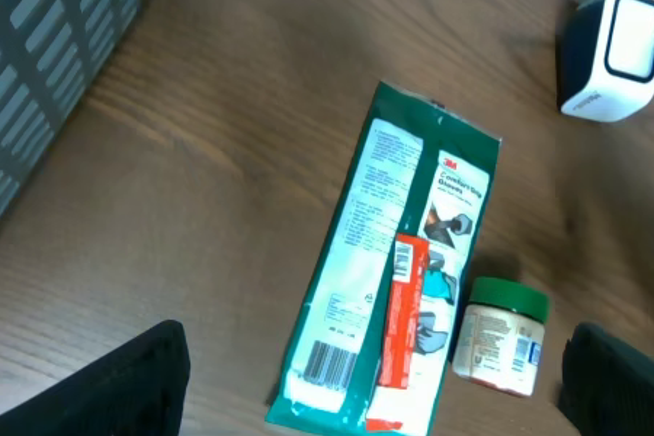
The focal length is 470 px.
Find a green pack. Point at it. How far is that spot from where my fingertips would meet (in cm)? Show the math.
Where the fingertips would meet: pixel (368, 347), depth ≈ 9.5 cm
Green pack: pixel (422, 166), depth ≈ 43.2 cm
Forward = object depth - fingertip depth = 43.2 - 9.5 = 33.7 cm
Right of the fingertips ≈ 4.6 cm
Down from the fingertips ≈ -4.6 cm
Distance = √(forward² + right² + down²) = √(33.7² + 4.6² + (-4.6)²) = 34.3 cm
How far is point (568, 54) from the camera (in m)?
0.52
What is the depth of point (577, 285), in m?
0.49
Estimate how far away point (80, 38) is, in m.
0.27
